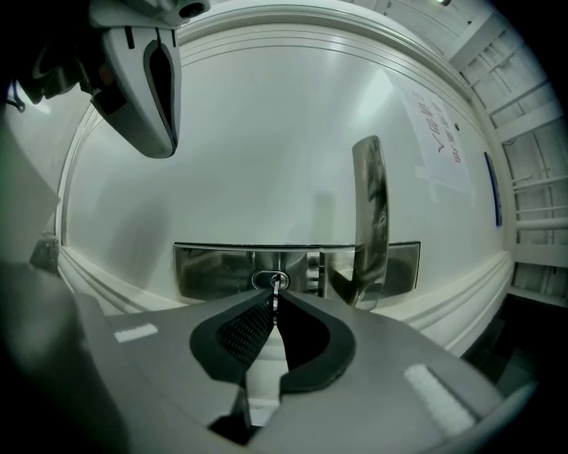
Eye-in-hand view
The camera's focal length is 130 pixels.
How much distance lies between the point at <247, 314> and the point at <232, 218>, point to point in millimetres? Leave out the unit.
106
How much distance lies between the point at <371, 240> and the point at <164, 169>, point to point in millimetres? Leave out the unit.
259
How much distance lies between the point at <229, 150> and the point at <334, 105>, point to point in millimetres? Leave out the unit.
164
Distance from camera: which is greater, the point at <164, 169> or the point at <371, 240>?
point at <164, 169>
Tell me the distance from the camera to the point at <382, 177>. I need it in millimetres. Leave out the unit.
75
Of the point at <247, 314> and the point at <334, 105>, which is a longer way from the camera?
point at <334, 105>
Less than 100 millimeters from the camera: is that where the point at <232, 218> is? Return a boolean.
false
